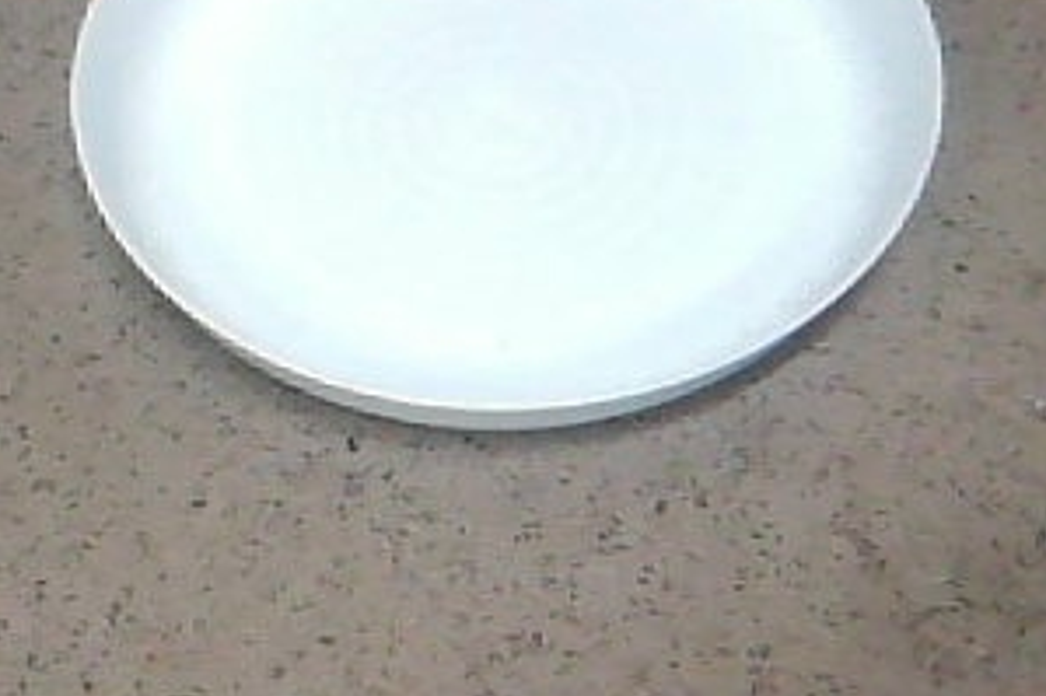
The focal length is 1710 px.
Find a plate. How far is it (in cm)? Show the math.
Location: (502, 103)
Edges: (71, 104), (939, 104)
Span in pixels = 939 − 71 = 868 px
True span ≈ 18.2 cm
Depth = focal length × true span ÷ span in pixels = 1710 × 18.2 ÷ 868 = 35.9 cm
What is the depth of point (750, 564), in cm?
32.3
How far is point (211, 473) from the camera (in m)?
0.34
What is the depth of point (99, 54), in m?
0.38
